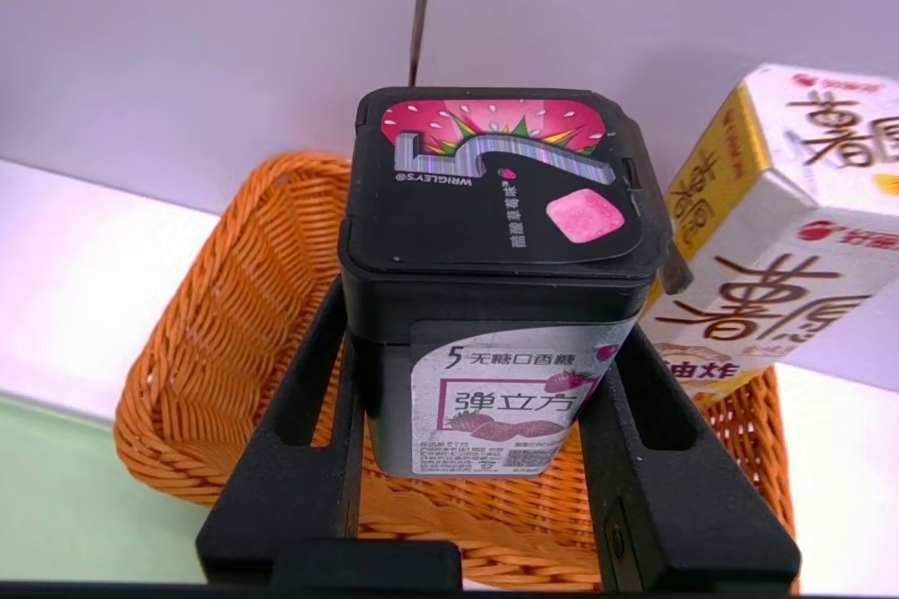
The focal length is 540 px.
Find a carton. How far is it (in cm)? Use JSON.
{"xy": [806, 194], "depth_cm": 13.4}
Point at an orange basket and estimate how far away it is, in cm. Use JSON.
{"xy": [225, 339], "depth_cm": 27.8}
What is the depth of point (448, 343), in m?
0.077
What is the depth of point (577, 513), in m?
0.302
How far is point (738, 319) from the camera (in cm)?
17.9
